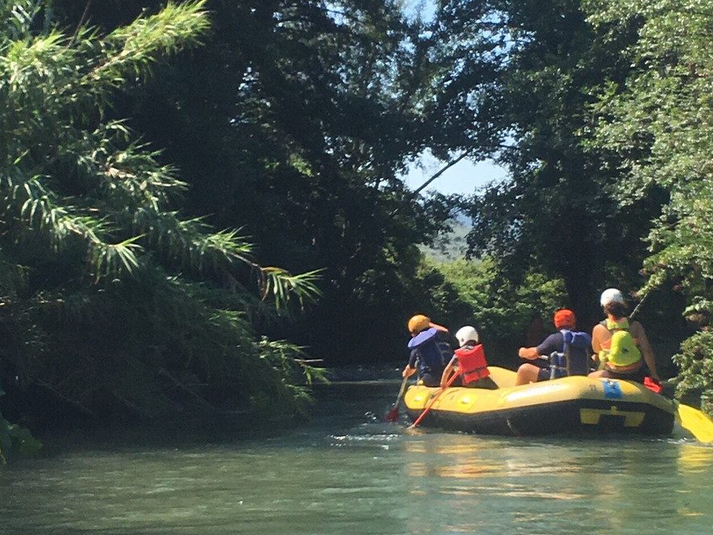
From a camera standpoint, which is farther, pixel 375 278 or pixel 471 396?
pixel 375 278

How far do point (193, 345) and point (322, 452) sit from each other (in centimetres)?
257

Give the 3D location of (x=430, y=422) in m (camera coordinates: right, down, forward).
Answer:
(0.73, 1.54, 13.13)

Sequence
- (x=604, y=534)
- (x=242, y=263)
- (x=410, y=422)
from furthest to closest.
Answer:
1. (x=242, y=263)
2. (x=410, y=422)
3. (x=604, y=534)

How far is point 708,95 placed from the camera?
16.8 m

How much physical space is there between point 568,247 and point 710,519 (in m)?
19.9

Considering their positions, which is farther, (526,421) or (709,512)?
(526,421)

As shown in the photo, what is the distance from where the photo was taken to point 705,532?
661 centimetres

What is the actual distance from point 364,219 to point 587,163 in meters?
4.33

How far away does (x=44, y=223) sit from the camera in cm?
1122

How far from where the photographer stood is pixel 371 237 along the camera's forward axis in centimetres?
2603

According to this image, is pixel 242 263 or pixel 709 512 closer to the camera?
pixel 709 512

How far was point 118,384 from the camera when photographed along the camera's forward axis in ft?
42.8

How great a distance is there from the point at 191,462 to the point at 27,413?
4.42 m

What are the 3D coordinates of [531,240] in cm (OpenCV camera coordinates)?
(348, -53, 2640)

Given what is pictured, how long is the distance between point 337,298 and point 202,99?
8.73 meters

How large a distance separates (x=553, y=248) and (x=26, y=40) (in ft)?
55.1

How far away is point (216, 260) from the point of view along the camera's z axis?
487 inches

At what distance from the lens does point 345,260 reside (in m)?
26.5

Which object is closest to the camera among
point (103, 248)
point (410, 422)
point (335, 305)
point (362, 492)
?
point (362, 492)

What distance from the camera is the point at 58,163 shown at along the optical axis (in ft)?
41.7

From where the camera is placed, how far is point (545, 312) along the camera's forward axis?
30189 mm

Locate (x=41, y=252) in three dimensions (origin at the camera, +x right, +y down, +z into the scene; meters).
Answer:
(-2.84, -0.14, 12.02)
